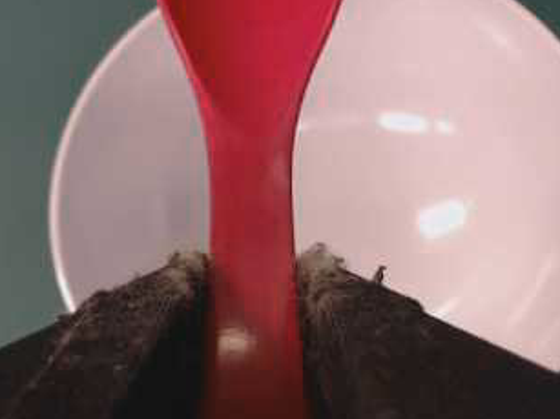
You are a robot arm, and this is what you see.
farther target (pixel (239, 84), pixel (387, 101)) = pixel (387, 101)
closer one (pixel (19, 188), pixel (243, 86)) = pixel (243, 86)
line length pixel (369, 13) to pixel (387, 101) = 0.033 metres
pixel (2, 30) vs pixel (369, 13) depth delta = 0.064 metres
